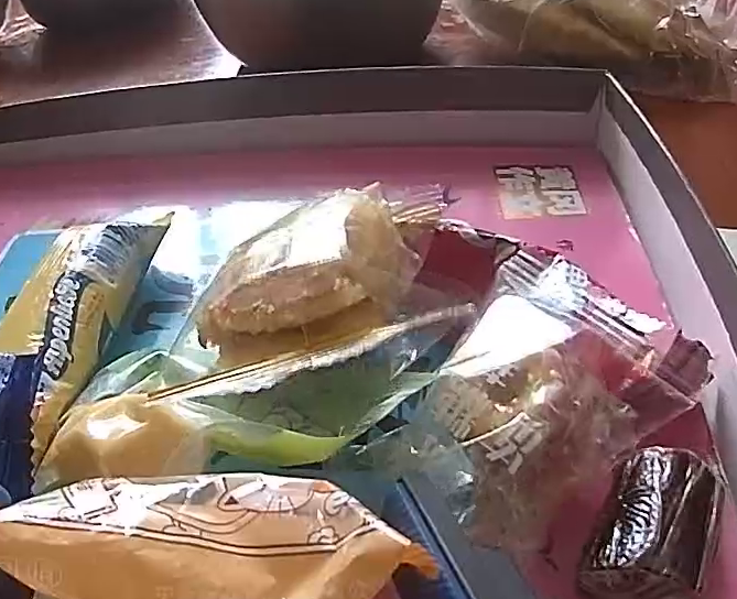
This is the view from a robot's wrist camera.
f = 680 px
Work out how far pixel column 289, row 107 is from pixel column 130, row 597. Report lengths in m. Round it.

0.21 m

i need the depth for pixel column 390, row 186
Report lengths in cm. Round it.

24 cm

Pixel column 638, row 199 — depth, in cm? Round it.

22 cm

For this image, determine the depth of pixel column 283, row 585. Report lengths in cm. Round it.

9 cm

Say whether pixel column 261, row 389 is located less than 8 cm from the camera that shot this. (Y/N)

N

